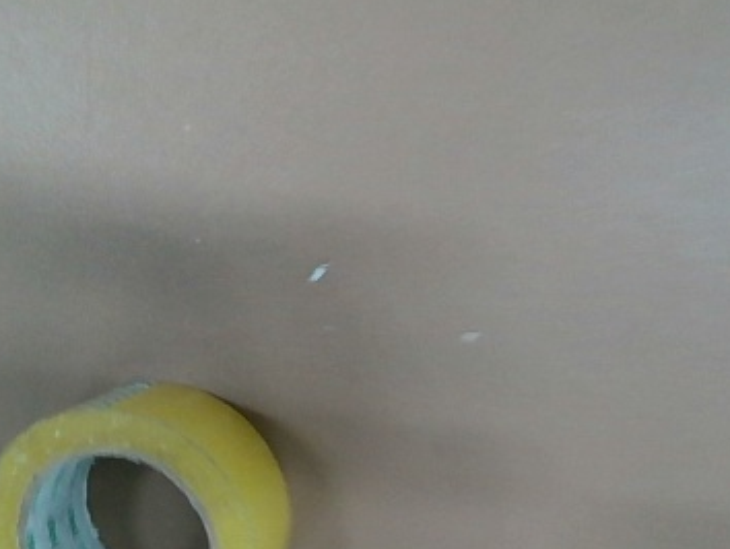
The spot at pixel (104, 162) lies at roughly 13 inches from the camera.
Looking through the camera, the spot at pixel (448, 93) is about 12 inches away.
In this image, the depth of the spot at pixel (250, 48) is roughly 13 inches.
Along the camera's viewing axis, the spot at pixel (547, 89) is 12 inches out.
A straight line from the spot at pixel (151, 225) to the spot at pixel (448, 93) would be 5 inches long.
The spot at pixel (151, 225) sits 13 inches from the camera.
